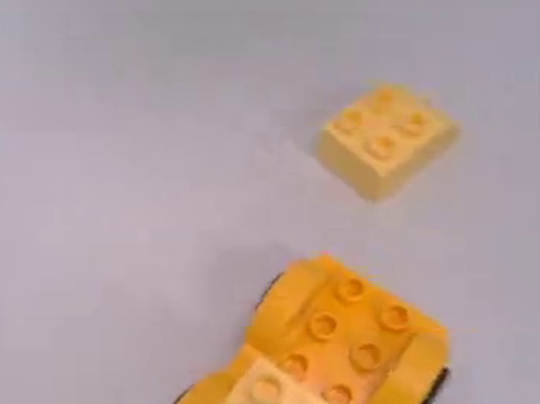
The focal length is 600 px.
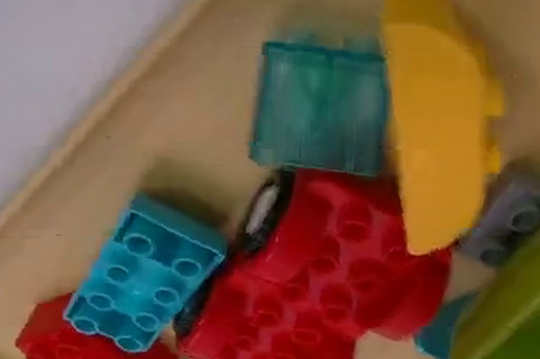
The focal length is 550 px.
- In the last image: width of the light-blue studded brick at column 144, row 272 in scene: 0.032 m
